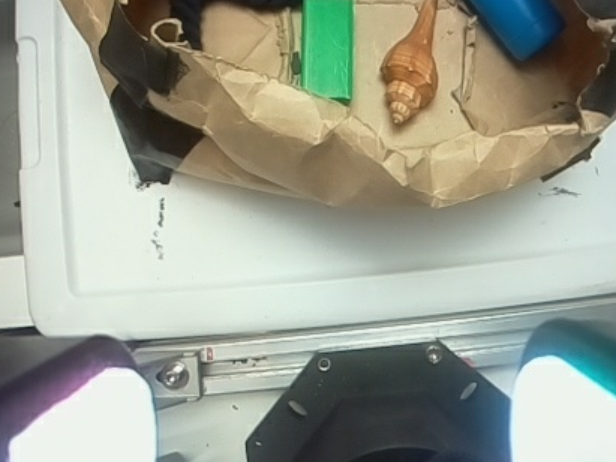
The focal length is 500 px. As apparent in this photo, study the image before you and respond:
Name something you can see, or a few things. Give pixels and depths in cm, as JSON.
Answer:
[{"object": "shell", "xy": [412, 63], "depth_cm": 26.6}, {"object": "basket", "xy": [358, 162], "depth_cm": 19.2}]

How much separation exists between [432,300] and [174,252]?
6.04 inches

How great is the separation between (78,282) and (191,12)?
173 millimetres

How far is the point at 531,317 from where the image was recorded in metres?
0.286

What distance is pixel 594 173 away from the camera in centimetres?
28.4

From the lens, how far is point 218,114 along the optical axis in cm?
20.4

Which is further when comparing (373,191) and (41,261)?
(41,261)

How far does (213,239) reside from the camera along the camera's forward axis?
0.294 meters

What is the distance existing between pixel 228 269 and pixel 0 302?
5.82 inches

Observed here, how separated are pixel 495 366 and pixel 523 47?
18.4 cm

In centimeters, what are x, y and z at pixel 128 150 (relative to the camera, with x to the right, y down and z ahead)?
(-10.7, -4.7, 29.3)

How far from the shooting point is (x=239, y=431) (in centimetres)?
29.3

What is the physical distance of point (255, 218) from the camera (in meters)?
0.293

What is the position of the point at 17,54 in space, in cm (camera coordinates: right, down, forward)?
(-18.9, -11.3, 30.8)

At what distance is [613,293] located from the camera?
287 mm

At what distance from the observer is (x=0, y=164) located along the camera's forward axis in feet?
1.015

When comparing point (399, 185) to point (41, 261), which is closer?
point (399, 185)

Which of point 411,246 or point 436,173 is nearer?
point 436,173
